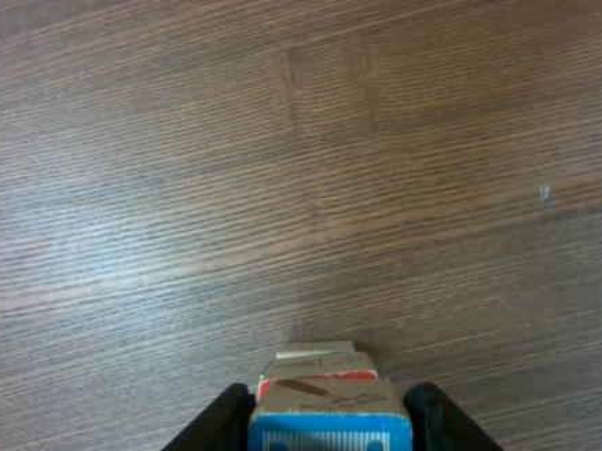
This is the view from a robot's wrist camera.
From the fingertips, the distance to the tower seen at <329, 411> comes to 1.8cm.
